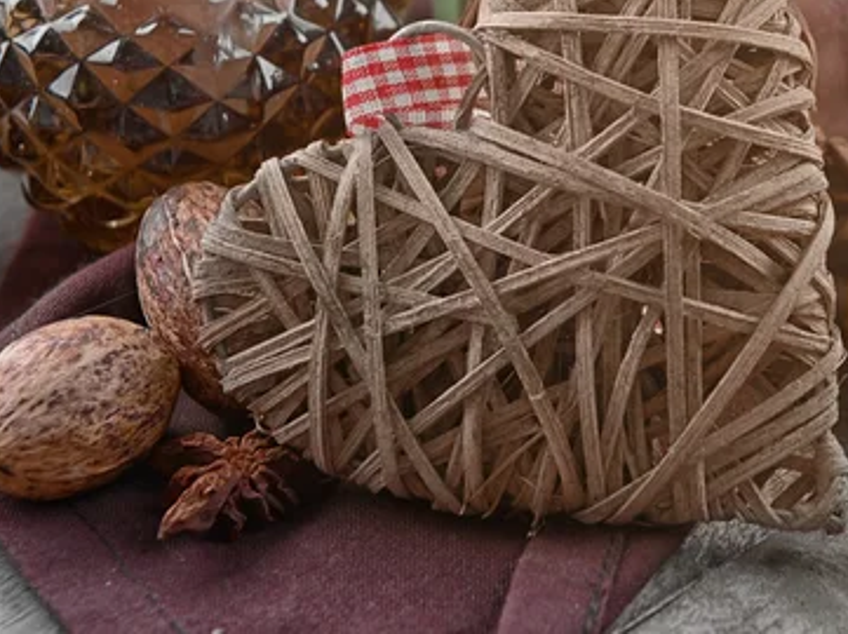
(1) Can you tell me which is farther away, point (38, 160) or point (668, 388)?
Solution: point (38, 160)
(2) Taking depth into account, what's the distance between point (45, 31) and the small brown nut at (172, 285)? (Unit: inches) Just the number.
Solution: 2.7
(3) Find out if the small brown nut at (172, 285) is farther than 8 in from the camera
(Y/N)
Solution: Y.
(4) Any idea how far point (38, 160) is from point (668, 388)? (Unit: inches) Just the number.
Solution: 6.5
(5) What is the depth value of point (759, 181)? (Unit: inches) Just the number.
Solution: 17.5
